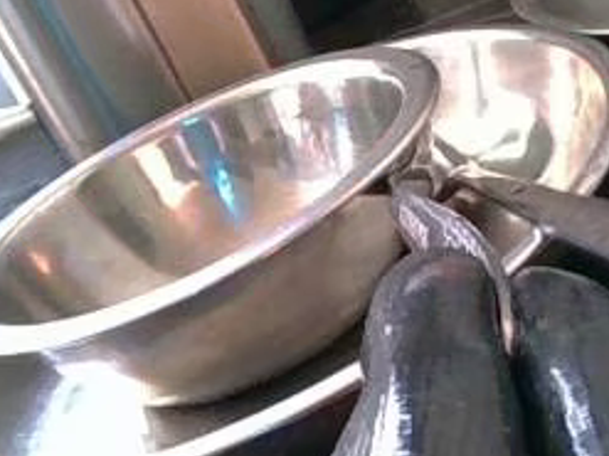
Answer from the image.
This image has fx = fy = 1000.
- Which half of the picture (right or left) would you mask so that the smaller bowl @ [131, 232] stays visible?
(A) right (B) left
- (A) right
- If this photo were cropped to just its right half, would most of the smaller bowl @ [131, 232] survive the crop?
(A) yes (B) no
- (B) no
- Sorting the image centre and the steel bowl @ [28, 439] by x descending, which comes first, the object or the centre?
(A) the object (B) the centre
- (B) the centre
